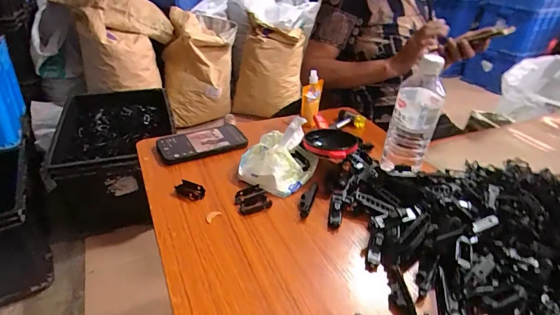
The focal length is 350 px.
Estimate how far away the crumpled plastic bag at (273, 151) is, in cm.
58.9
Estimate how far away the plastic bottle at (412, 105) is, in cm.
55.5
